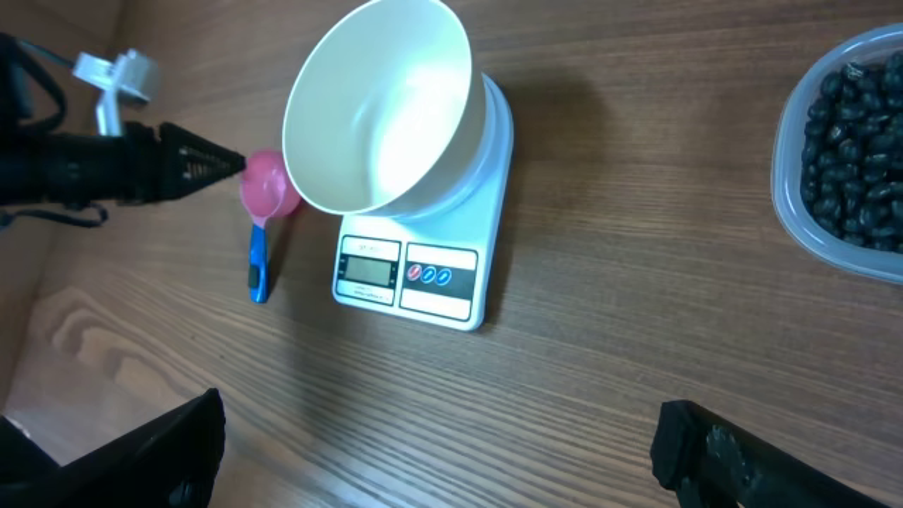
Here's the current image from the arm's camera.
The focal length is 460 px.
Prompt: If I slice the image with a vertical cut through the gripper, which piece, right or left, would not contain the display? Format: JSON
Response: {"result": "right"}

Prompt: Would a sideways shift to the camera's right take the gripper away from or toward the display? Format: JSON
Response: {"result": "away from"}

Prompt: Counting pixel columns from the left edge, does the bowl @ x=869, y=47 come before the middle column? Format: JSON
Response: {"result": "no"}

